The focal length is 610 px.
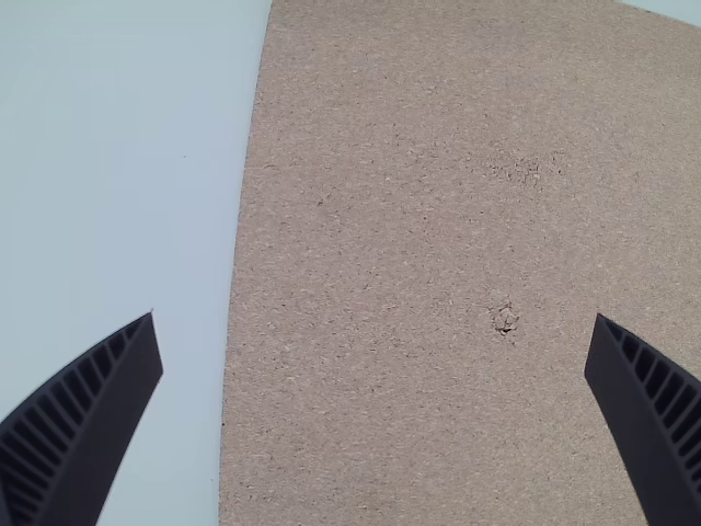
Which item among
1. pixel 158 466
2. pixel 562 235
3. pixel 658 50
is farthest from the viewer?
pixel 658 50

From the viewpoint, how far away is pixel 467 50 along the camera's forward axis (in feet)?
0.932

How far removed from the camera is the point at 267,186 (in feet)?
0.878

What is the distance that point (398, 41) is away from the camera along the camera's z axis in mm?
283

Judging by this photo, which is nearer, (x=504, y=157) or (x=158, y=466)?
(x=158, y=466)

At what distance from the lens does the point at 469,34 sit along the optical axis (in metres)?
0.286

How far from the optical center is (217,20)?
0.925 feet

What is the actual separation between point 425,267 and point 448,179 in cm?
4.3

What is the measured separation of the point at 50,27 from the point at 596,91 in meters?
0.313

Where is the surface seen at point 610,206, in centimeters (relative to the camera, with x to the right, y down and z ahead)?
(11.4, -3.3, 27.4)

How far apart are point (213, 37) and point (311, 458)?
0.211 m

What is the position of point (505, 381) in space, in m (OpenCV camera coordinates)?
(0.056, 0.047, 0.258)

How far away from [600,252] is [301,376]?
0.490 ft

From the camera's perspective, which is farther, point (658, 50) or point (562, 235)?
point (658, 50)

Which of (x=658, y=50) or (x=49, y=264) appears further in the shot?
(x=658, y=50)

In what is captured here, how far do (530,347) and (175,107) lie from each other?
20.3 centimetres

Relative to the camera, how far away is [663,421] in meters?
0.094

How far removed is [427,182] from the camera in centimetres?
27.1

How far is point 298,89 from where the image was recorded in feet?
0.905

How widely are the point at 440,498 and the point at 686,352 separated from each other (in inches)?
5.58

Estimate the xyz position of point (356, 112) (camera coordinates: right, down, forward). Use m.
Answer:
(-0.010, -0.076, 0.275)

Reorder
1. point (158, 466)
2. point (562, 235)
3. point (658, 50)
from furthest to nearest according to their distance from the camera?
point (658, 50)
point (562, 235)
point (158, 466)

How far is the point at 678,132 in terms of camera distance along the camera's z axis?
285mm
